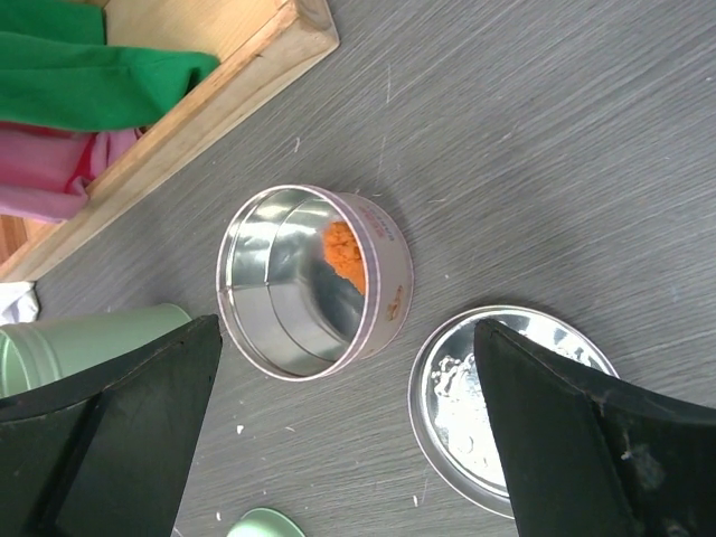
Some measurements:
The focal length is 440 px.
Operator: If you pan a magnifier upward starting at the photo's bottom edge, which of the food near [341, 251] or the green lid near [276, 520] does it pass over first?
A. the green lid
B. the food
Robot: A. the green lid
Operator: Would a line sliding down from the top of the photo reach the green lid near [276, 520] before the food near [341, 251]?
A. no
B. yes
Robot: A. no
